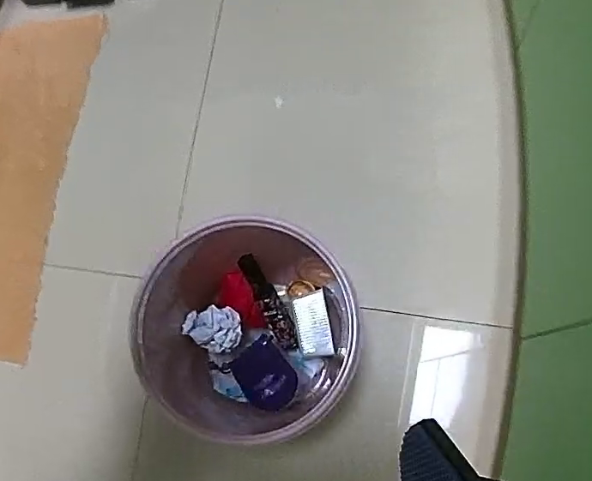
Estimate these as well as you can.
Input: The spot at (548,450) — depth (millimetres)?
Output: about 430 mm
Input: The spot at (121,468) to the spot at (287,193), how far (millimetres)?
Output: about 437 mm
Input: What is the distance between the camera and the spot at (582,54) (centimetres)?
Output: about 44.0 cm
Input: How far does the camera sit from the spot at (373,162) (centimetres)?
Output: about 70.9 cm
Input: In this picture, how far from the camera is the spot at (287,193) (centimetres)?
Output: about 70.8 cm
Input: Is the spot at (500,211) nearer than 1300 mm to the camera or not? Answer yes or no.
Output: yes
